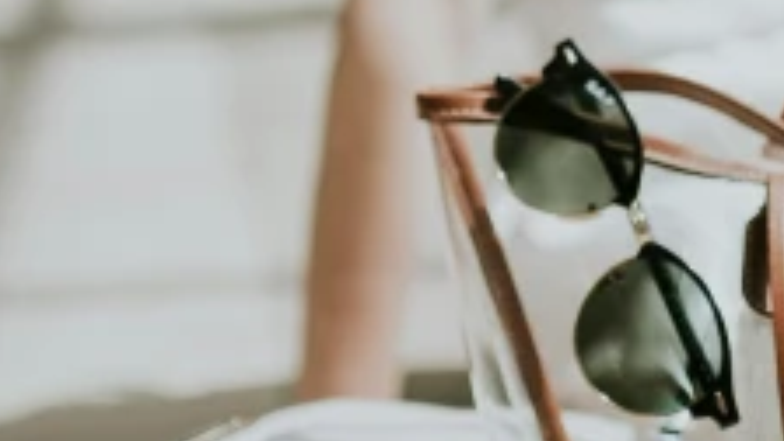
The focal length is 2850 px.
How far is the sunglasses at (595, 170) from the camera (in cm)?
101.3
